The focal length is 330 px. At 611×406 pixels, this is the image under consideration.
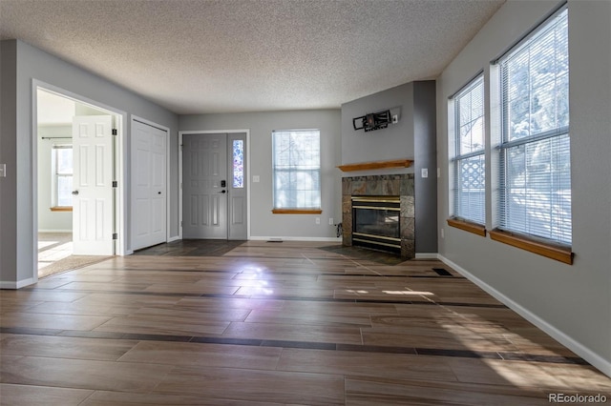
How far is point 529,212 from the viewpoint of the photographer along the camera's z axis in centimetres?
228

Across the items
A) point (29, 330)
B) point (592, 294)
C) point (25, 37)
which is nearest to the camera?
point (592, 294)

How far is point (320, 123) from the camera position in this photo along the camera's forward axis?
18.9 feet

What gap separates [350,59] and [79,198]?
4022mm

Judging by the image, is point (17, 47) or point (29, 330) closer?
point (29, 330)

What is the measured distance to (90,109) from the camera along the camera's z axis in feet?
15.6

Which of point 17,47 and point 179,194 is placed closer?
point 17,47

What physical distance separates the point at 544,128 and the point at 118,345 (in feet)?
9.33

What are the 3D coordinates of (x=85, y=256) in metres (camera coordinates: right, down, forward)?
(-2.95, 0.72, 4.45)

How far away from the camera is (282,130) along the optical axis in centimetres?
586

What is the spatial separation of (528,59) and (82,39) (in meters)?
3.69

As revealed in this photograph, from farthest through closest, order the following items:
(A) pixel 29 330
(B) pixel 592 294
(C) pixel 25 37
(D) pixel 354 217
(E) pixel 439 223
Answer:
(D) pixel 354 217 → (E) pixel 439 223 → (C) pixel 25 37 → (A) pixel 29 330 → (B) pixel 592 294

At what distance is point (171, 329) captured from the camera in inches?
81.1

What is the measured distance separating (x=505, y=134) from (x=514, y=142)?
0.19 metres

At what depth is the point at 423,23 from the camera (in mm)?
2838

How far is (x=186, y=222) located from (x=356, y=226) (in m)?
3.17

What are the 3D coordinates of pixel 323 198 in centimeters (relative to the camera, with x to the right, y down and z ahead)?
(31, -8, 580)

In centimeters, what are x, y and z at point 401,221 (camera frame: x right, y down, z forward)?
(128, 25, 444)

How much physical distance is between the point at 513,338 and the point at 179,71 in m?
4.06

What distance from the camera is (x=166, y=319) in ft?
7.28

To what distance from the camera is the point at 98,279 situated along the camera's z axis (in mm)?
3254

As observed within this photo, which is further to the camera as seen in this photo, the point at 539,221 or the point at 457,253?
the point at 457,253

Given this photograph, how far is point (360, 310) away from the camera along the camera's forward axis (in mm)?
2381
